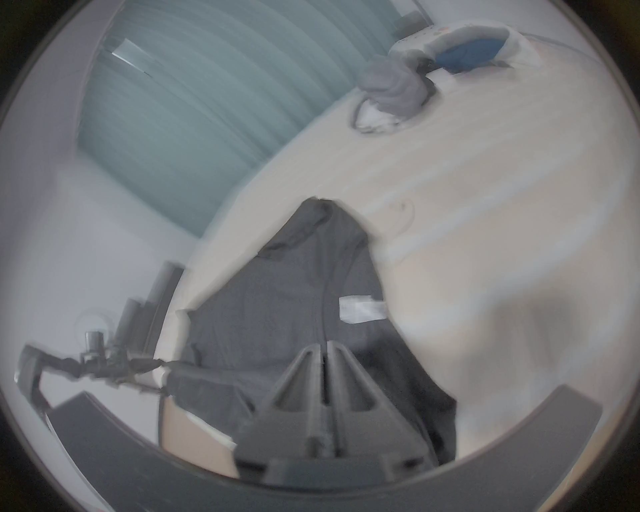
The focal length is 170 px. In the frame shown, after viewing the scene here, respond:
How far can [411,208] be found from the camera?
0.160m

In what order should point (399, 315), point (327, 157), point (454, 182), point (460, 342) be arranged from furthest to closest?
point (327, 157) → point (454, 182) → point (399, 315) → point (460, 342)

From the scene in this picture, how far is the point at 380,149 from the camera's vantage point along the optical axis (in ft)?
0.799

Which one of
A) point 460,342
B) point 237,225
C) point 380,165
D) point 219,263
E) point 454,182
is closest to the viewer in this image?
point 460,342

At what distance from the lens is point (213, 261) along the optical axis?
0.472 metres

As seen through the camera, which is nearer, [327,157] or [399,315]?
[399,315]

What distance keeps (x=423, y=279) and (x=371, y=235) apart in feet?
0.229

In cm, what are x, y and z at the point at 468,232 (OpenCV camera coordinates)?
(12.2, -2.0, 11.4)

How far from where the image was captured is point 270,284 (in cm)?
22.2

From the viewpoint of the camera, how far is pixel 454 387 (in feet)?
0.242

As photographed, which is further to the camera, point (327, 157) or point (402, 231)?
point (327, 157)

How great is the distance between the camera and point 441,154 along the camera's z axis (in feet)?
0.541

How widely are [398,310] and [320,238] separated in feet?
0.406

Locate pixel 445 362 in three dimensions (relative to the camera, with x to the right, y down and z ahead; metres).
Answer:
(0.081, 0.069, 0.086)

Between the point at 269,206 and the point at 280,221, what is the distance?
4.19 inches

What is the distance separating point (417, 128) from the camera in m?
0.216

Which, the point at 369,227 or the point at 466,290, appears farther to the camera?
the point at 369,227

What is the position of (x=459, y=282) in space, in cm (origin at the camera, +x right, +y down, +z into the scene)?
(10.1, 1.9, 10.4)

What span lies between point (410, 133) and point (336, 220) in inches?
7.74

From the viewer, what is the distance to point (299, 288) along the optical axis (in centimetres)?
19.1

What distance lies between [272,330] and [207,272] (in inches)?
15.46

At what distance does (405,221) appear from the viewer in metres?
0.157

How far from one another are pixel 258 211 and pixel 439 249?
406mm
